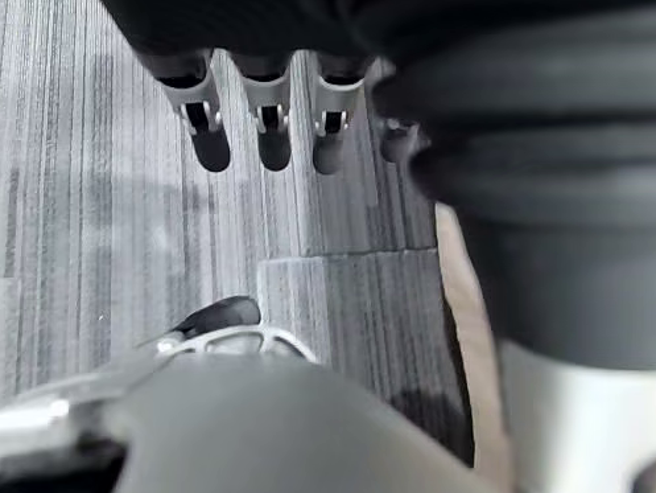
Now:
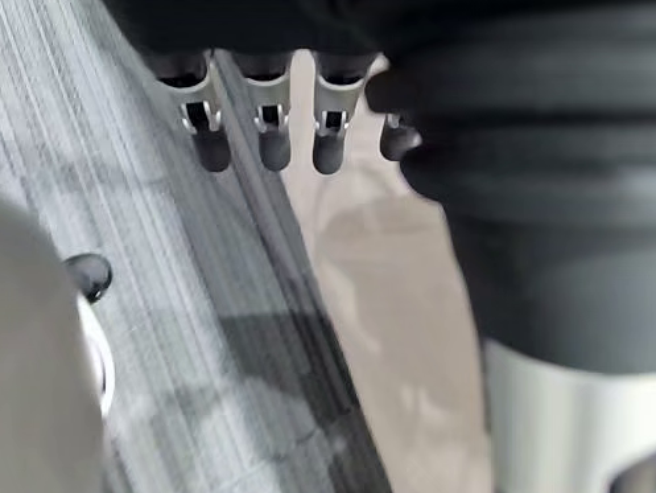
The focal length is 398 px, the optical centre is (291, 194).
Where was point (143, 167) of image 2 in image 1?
hidden
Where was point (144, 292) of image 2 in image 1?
[245, 214]
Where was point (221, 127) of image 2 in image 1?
on the gripper
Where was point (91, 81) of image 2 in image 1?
hidden
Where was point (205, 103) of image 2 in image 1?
on the gripper
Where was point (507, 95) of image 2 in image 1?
on the gripper
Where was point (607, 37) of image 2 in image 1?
on the gripper
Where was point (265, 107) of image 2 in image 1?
on the gripper
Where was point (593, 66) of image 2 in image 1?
on the gripper
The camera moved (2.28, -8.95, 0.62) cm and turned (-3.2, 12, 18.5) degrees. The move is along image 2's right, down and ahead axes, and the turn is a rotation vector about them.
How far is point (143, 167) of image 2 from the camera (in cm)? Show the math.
In image 1: hidden, so can't triangulate
Depth ≈ 53.2 cm
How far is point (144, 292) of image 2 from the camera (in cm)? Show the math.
In image 1: (245, 214)
Lens distortion: small
Corrected for the turn = (245, 214) rotated by (3.2, -12, -18.5) degrees = (164, 220)
Shift in y = 220 - 292 = -72 px
Pixels from centre = 220 - 194 = 26 px
Depth = (focal length · move down - pixels from centre · move ahead) / shift = (398 · (-8.95) - 26 · 0.62) / (-72) = (-3562.1 - 16.12) / (-72) = -3578.22 / (-72) = 49.7 cm
